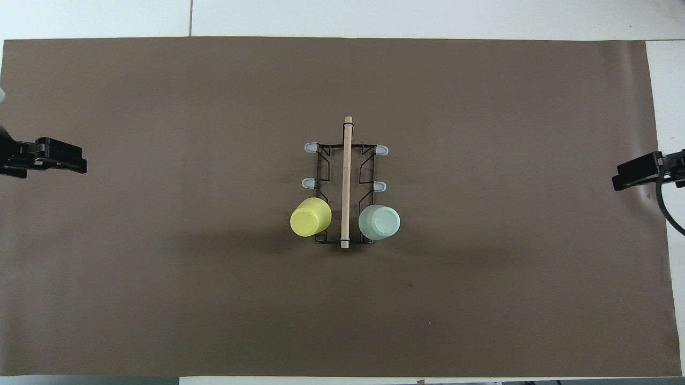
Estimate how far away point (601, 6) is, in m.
0.918
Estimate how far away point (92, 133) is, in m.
0.877
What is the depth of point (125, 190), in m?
0.855
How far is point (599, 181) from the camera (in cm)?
85.2
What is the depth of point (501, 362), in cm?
81.2
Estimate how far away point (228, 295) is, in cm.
83.4
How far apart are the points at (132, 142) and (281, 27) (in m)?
0.454
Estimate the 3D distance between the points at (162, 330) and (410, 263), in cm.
57.5
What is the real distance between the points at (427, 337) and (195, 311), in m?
0.524
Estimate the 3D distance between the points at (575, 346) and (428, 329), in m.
0.328
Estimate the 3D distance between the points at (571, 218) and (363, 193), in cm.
48.3
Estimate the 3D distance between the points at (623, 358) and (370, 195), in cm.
66.9
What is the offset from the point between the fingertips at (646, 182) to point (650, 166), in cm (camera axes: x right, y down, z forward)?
-6.8, -1.8, -8.8
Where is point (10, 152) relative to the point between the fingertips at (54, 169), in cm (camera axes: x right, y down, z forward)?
3.5, -1.3, -11.2
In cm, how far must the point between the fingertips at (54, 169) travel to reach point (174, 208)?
30.7
